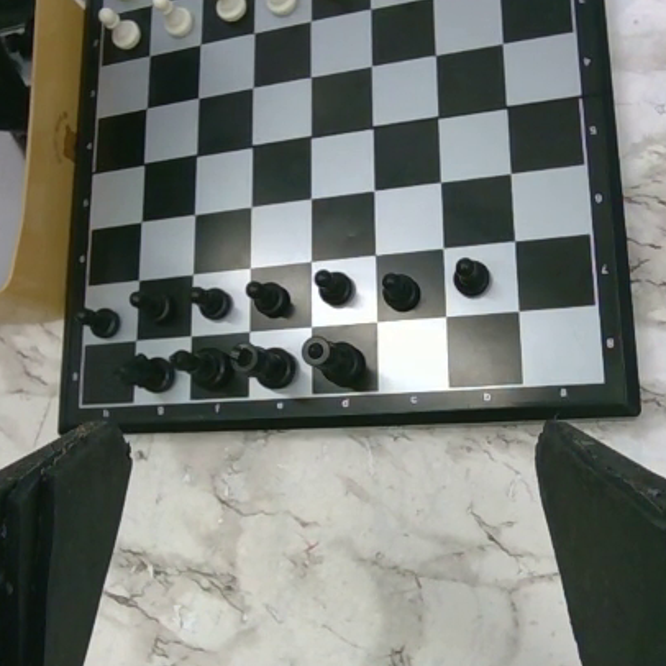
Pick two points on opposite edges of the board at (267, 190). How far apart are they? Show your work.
Real size ≈ 27.8 cm
Edges: (76, 190), (619, 190)
Size in pixels = 619 − 76 = 543 px
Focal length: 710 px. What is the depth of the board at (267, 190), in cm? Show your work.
Distance = focal length × real size / size in pixels = 710 × 27.8 / 543 = 36.3 cm
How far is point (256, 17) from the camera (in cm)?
37.2
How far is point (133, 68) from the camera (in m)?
0.391
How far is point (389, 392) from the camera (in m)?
0.317
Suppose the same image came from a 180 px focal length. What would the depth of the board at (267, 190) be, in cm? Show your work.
Distance = focal length × real size / size in pixels = 180 × 27.8 / 543 = 9.2 cm
